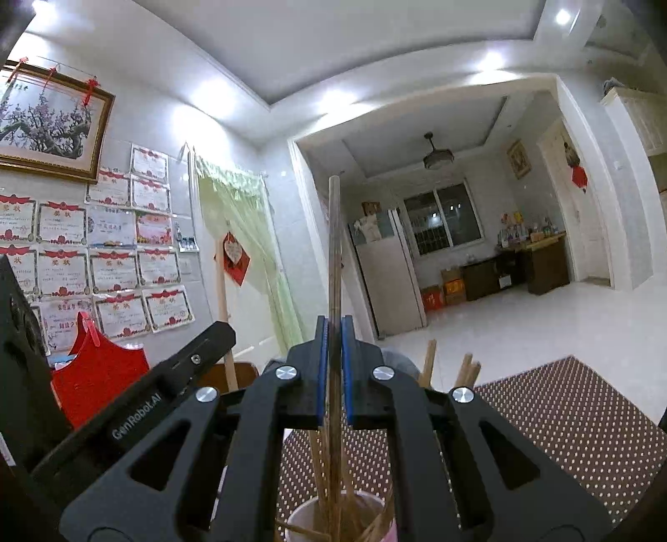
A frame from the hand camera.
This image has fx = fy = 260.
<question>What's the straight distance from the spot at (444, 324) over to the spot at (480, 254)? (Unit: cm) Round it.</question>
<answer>My estimate is 177 centimeters.</answer>
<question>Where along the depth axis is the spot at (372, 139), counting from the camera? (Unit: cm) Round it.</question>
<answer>318 centimeters from the camera.</answer>
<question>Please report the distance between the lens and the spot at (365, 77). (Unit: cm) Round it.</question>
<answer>Approximately 180 centimeters.</answer>
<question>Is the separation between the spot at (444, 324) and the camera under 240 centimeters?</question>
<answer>no</answer>
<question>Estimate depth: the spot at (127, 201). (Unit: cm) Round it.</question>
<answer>Roughly 95 centimeters.</answer>
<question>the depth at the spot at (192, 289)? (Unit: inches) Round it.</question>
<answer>Depth: 50 inches.</answer>
